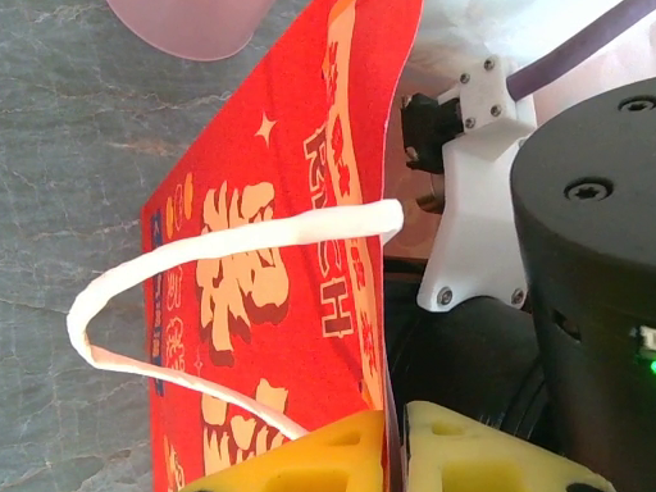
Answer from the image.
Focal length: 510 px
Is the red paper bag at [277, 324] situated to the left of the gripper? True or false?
true
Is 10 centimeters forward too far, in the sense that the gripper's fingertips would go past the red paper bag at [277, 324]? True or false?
true
